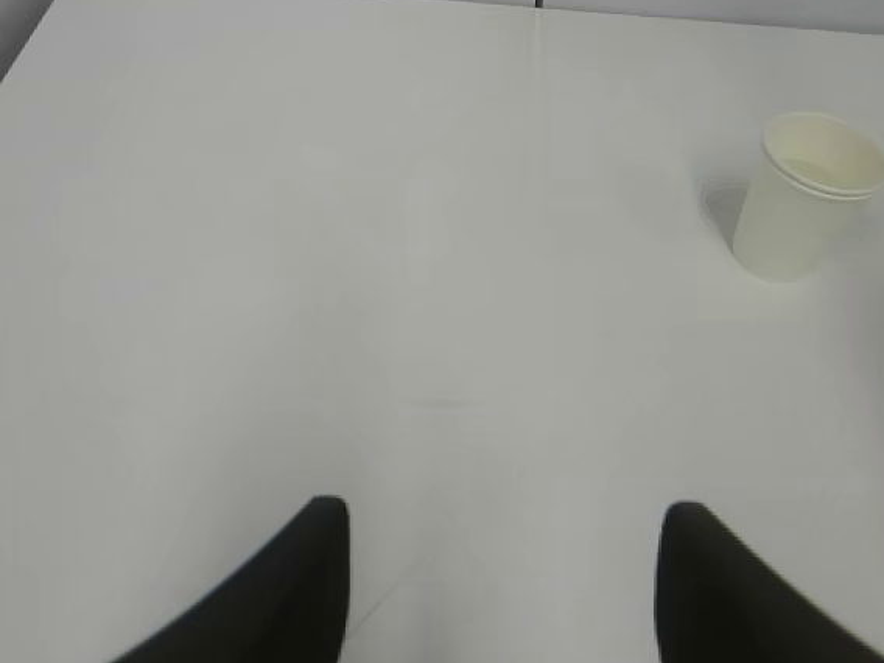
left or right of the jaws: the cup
right
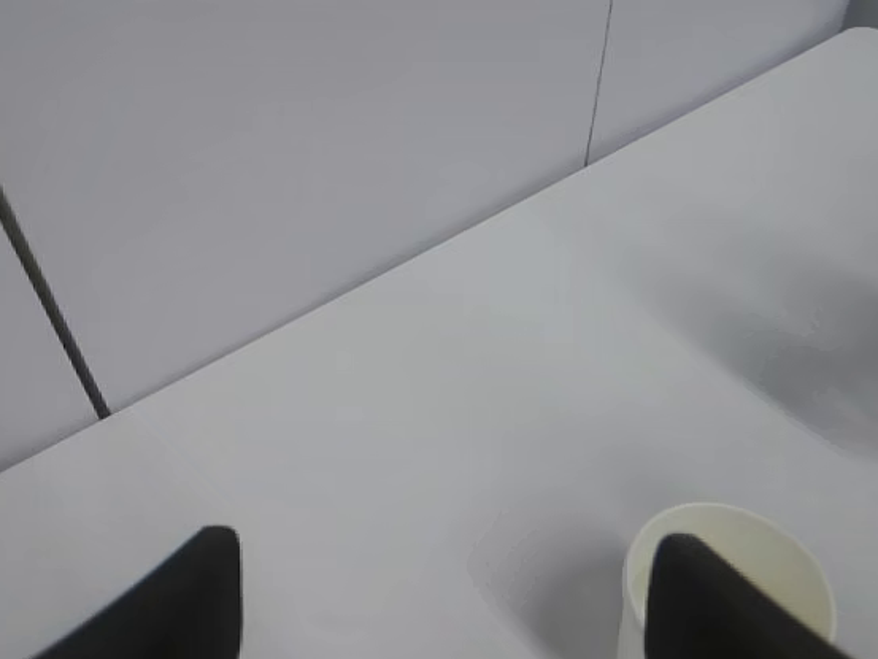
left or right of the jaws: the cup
right
